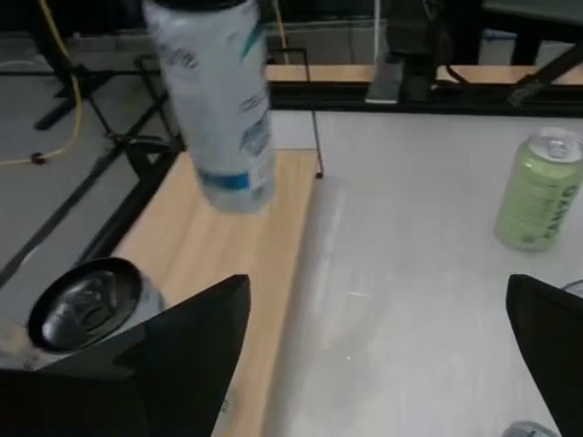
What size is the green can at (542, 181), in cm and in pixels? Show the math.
Real size ~ 13.2 cm
Edges: (512, 247), (566, 130)
Size in pixels = sqrt((566 - 512)**2 + (247 - 130)**2) = 129 px
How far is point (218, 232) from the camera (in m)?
0.435
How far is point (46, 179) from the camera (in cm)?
207.7
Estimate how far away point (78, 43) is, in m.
3.415
